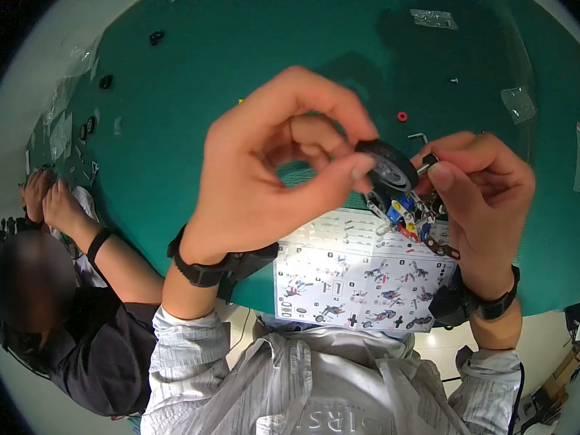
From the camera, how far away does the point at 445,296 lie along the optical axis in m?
0.17

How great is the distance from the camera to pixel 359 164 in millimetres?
109

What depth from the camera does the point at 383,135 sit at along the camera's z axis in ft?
0.65

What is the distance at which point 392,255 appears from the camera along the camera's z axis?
0.759ft

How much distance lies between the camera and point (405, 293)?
24.0 cm

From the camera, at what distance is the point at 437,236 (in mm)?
152

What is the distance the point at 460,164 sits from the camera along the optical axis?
9.2 cm

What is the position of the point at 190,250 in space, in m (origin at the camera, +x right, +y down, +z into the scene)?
(-0.080, 0.025, 0.166)

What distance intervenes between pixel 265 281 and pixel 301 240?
8.2cm

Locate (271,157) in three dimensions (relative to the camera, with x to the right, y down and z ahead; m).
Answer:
(-0.012, -0.040, 0.145)

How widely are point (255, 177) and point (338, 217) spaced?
14.5 centimetres

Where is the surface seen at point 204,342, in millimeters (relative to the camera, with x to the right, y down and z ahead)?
(-122, 169, 259)

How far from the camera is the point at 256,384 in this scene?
0.857 ft

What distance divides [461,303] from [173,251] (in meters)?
0.28

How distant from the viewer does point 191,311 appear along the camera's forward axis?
9.99 inches
